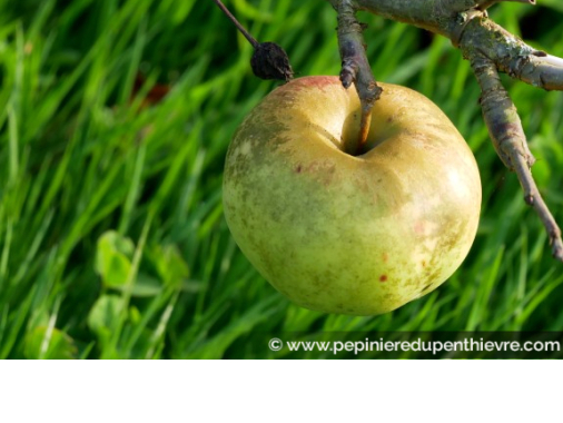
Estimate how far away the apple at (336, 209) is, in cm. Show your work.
Opposite edges: (222, 194), (481, 194)
Actual size ≈ 8.3 cm
Apparent size = 481 − 222 = 259 px
Focal length ≈ 3490 px
Depth = focal length × actual size ÷ apparent size = 3490 × 8.3 ÷ 259 = 111.8 cm
